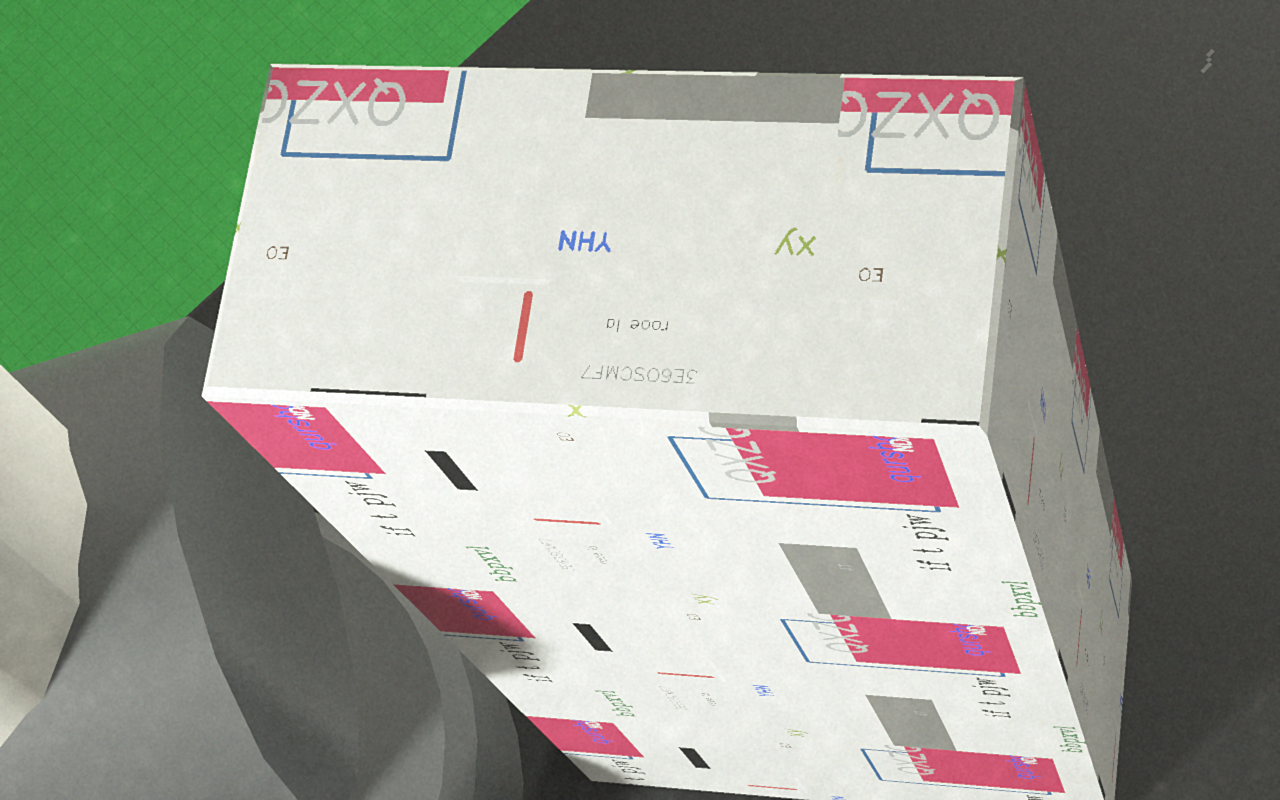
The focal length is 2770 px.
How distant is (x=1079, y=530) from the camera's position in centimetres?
36.5

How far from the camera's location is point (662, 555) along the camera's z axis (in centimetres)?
33.0

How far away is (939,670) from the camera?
1.184 feet

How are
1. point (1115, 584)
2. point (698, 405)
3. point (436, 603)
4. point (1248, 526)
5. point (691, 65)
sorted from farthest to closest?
point (691, 65) → point (1248, 526) → point (1115, 584) → point (436, 603) → point (698, 405)

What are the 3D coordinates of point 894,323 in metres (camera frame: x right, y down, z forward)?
(0.026, -0.008, 0.282)

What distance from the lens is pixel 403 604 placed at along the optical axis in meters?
0.437

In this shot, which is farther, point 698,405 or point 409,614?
point 409,614

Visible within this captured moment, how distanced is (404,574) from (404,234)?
0.068m

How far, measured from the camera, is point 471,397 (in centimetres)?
29.0

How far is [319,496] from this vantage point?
12.86 inches

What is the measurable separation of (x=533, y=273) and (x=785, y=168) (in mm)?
29

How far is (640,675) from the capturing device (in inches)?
15.16

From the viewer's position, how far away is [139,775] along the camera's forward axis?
13.53 inches

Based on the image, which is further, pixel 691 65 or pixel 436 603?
pixel 691 65

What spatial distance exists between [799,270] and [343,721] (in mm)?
128

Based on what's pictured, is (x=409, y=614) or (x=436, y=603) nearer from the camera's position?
(x=436, y=603)

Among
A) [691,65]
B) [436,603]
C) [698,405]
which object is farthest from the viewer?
[691,65]

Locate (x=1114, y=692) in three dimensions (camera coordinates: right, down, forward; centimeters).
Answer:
(7.3, 4.5, 42.5)

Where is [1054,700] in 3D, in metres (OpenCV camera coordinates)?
(0.055, 0.040, 0.367)

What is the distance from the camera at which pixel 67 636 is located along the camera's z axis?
0.338 metres

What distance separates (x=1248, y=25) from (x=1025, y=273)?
197 mm

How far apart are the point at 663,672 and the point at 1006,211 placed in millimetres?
118

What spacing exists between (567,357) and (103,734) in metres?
0.090
